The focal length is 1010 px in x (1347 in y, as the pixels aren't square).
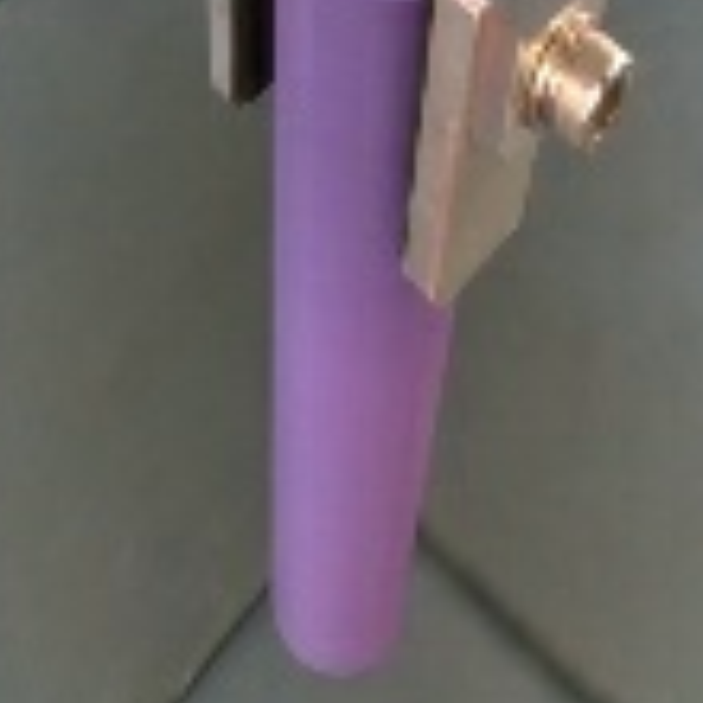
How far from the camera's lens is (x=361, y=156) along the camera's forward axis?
14.1cm

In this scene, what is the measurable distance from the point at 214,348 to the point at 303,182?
267 mm

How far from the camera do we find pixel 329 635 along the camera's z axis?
0.754 ft

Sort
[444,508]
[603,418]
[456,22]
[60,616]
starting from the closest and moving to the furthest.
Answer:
1. [456,22]
2. [60,616]
3. [603,418]
4. [444,508]

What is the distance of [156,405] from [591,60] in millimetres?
304

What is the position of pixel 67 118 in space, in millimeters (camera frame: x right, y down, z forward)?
(-109, -67, 378)

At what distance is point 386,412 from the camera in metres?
0.179

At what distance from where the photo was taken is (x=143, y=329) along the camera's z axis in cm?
39.4

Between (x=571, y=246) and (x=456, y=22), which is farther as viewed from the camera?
(x=571, y=246)

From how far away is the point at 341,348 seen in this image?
168mm

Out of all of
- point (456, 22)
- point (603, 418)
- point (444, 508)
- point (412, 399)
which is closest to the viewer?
point (456, 22)

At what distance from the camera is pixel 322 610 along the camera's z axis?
0.223m

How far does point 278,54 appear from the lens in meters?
0.144

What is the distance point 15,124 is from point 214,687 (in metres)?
0.186

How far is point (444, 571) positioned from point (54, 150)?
210 millimetres

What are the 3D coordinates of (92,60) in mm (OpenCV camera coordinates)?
(-101, -85, 384)

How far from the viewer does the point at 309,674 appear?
41.4cm

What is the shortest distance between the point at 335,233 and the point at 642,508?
0.272 metres

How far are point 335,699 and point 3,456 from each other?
152 millimetres

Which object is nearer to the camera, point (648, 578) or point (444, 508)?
point (648, 578)

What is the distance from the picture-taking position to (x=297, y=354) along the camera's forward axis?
175 mm

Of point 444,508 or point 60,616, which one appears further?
point 444,508

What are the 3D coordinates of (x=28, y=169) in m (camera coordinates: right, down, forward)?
(-0.122, -0.051, 0.369)
